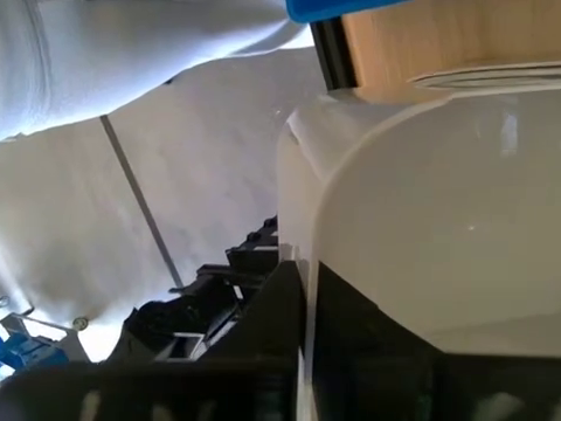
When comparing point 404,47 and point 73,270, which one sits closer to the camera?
point 404,47

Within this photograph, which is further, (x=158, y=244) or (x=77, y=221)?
(x=77, y=221)

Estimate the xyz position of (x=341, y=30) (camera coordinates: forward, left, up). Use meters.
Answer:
(0.306, -0.049, 0.145)

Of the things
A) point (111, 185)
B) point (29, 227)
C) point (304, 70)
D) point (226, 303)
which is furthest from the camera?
point (29, 227)

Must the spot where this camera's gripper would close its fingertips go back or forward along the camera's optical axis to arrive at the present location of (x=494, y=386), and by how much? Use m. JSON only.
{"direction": "back", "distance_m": 0.074}

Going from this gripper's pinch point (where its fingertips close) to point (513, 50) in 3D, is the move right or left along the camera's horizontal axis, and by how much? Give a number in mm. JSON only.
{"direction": "right", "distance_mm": 136}

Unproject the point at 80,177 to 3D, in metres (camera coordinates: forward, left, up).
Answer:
(2.330, 1.271, 0.211)

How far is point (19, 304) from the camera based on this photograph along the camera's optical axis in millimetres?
4223

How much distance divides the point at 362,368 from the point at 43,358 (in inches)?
165.21

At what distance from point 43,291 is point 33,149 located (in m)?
1.909

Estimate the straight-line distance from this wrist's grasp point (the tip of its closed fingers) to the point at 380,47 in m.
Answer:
0.237

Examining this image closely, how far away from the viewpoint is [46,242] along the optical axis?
311.4 cm

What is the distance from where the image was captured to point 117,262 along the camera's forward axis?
8.521 ft

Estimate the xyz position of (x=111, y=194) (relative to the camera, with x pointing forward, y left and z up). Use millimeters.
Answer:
(2234, 1022, 95)

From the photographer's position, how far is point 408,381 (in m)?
0.041

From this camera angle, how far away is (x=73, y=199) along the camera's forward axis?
2529mm

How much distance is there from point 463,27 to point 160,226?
2.059m

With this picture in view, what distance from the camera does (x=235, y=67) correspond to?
138.9 cm

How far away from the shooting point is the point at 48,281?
138.11 inches

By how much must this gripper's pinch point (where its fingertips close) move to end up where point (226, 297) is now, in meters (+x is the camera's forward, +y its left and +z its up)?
(0.415, 0.083, -0.103)

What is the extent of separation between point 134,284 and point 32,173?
1129mm

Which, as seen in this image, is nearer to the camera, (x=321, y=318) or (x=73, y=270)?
(x=321, y=318)

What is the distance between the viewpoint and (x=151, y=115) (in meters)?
1.747

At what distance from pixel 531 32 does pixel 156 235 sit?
216.1 centimetres

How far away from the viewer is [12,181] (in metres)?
2.926

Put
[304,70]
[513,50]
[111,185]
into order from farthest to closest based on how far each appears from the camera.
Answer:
[111,185]
[304,70]
[513,50]

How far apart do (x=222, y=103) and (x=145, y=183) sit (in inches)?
30.25
